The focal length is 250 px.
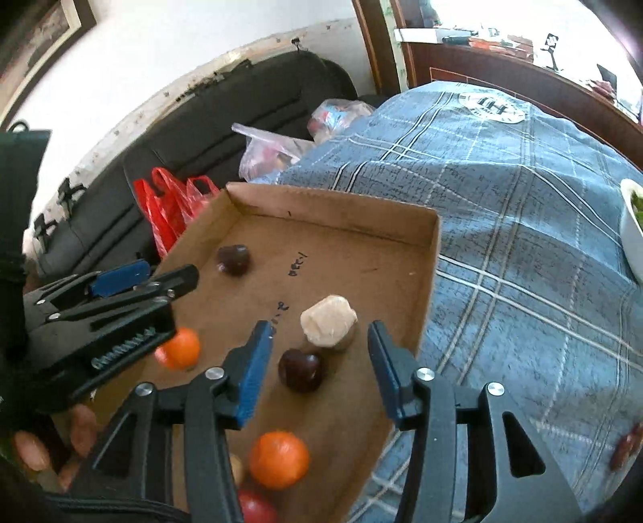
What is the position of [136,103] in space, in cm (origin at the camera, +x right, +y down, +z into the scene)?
(-82.4, -73.2, 70.6)

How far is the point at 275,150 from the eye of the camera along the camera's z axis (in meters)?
0.685

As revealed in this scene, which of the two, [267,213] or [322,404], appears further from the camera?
[267,213]

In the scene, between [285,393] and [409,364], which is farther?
[285,393]

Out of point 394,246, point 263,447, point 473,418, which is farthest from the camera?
point 394,246

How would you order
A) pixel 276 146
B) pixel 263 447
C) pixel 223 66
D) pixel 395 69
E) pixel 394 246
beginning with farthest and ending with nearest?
pixel 395 69 → pixel 223 66 → pixel 276 146 → pixel 394 246 → pixel 263 447

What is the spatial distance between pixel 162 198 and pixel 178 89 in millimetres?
570

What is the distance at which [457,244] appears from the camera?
17.0 cm

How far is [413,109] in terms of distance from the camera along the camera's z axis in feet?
1.013

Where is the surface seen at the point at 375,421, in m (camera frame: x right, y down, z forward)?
(0.032, 0.088, 0.118)

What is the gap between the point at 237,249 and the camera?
0.649 ft

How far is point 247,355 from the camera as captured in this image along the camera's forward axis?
8.9cm

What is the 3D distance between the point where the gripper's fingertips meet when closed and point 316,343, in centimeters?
0.7

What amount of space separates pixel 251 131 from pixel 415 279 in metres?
0.681

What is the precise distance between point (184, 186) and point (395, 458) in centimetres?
94.3

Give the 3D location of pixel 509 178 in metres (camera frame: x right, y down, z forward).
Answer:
(0.179, -0.082, 0.171)

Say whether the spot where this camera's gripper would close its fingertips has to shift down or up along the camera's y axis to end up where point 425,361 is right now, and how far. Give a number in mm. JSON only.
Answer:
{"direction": "down", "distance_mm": 22}

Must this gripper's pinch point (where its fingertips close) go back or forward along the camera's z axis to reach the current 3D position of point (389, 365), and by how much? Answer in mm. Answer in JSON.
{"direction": "back", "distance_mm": 46}

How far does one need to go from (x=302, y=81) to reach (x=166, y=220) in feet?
2.553

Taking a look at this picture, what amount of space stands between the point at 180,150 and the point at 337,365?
0.982 meters

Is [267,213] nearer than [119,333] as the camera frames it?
No

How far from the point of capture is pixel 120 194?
736 mm

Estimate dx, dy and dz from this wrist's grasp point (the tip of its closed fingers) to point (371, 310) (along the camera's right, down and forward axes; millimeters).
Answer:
(33, -7, 30)

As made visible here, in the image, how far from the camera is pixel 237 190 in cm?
22.8

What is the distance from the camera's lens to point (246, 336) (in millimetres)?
169

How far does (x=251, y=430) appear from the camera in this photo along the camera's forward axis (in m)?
0.129

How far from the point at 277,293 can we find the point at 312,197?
0.082 meters
